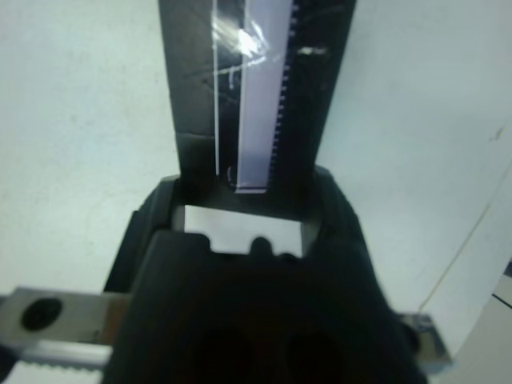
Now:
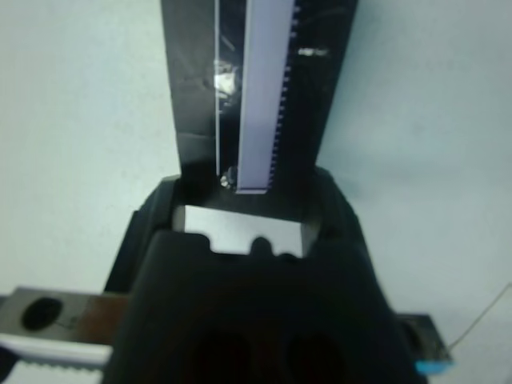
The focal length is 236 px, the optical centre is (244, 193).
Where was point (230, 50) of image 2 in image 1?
moved
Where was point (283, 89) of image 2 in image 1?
moved
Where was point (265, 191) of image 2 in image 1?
moved
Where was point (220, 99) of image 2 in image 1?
moved
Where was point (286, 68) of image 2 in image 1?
moved
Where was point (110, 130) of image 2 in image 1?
[80, 25]
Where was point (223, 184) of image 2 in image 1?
moved
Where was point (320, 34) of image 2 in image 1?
on the gripper
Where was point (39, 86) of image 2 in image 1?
out of view
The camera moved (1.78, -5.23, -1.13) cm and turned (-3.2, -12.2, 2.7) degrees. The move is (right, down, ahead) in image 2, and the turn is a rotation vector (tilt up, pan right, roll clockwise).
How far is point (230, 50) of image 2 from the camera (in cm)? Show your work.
In image 1: it moved, so can't triangulate
Depth ≈ 7.2 cm
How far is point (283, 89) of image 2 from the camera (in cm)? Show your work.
In image 1: it moved, so can't triangulate
Depth ≈ 7.7 cm
